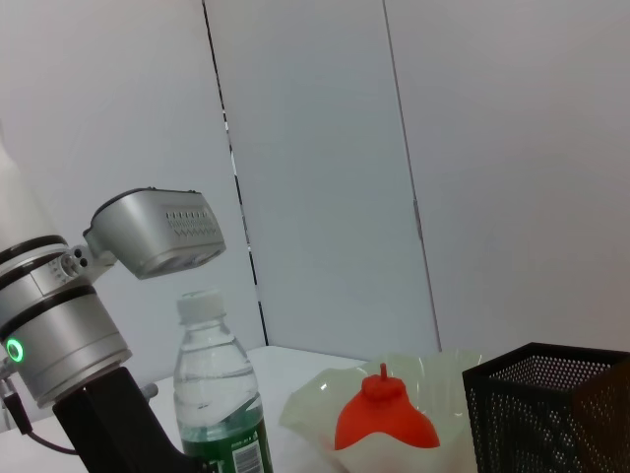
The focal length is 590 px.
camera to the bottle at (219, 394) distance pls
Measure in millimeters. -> About 408 millimeters.
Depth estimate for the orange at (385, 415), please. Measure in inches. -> Roughly 18.7 inches from the viewpoint.
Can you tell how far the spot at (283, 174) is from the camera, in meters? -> Depth: 0.910 meters.
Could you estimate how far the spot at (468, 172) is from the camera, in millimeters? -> 638 millimeters from the camera.
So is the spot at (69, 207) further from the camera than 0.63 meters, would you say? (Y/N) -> Y
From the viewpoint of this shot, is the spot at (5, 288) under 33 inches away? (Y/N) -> Y
